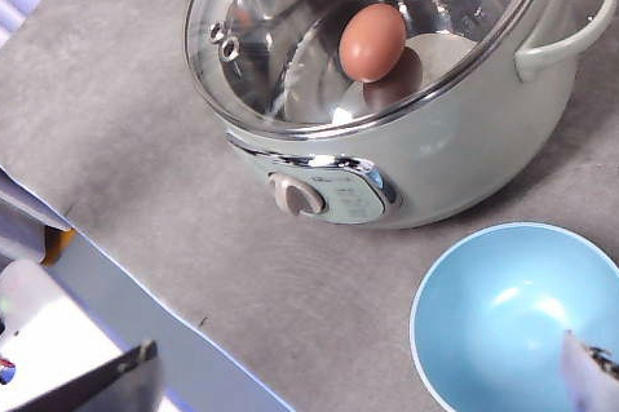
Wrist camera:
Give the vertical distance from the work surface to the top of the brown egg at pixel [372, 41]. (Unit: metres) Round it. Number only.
0.09
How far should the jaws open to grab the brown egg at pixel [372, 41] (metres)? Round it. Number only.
0.05
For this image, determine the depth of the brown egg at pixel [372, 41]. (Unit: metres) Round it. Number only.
0.40
